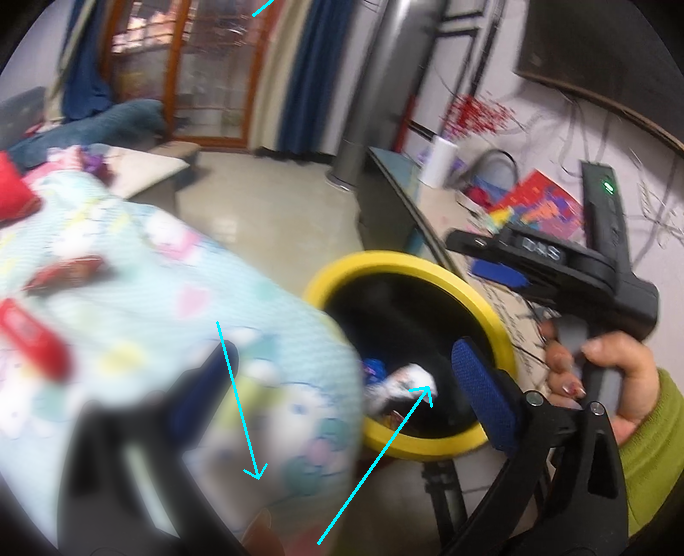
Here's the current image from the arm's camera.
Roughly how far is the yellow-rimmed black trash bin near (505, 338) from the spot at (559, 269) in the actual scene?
218 mm

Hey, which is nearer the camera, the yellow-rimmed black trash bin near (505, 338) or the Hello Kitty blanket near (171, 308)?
The Hello Kitty blanket

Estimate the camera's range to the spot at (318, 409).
135 mm

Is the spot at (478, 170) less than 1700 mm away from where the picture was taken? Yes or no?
Yes

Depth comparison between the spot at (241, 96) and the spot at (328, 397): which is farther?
The spot at (241, 96)

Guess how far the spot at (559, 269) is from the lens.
114 mm

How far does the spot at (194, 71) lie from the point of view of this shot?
1471 mm

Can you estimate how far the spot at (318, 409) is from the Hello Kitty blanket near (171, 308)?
120 mm

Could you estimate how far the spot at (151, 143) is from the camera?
1501 mm

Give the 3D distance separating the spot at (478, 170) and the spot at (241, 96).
1910 mm

